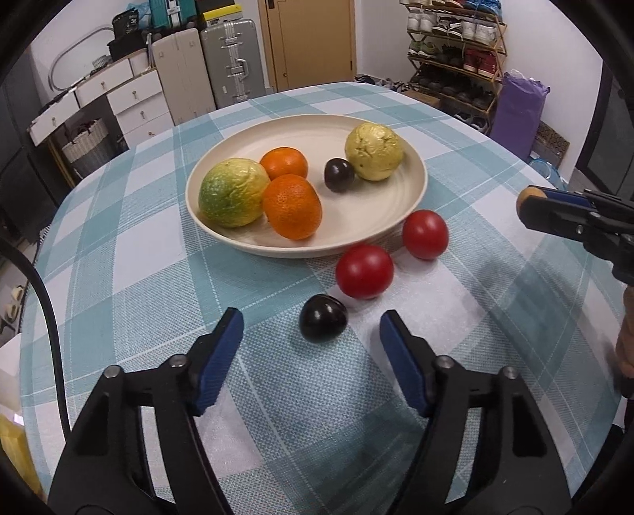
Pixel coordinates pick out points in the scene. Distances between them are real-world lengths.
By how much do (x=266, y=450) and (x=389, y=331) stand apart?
8.3 centimetres

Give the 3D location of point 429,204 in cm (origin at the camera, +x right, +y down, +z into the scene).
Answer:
(9.8, -3.7, 18.3)

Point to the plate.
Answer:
(412, 190)

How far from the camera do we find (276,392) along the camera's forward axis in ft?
0.347

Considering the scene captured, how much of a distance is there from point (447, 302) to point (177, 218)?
8.67 inches

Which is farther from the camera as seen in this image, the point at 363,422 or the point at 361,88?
the point at 361,88

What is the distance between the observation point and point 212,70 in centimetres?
119.6

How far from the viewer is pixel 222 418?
96 millimetres

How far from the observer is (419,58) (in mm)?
1274

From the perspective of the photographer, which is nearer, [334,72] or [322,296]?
[322,296]

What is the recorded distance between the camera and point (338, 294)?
13.9 cm

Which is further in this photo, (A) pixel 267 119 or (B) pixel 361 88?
(B) pixel 361 88

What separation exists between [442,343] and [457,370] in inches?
2.23

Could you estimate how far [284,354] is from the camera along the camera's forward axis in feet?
0.389

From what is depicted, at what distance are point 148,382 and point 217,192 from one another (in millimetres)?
114

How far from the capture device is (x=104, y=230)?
199 millimetres

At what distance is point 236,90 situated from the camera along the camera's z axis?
1371 millimetres

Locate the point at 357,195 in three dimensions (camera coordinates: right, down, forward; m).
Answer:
(0.037, -0.042, 0.187)
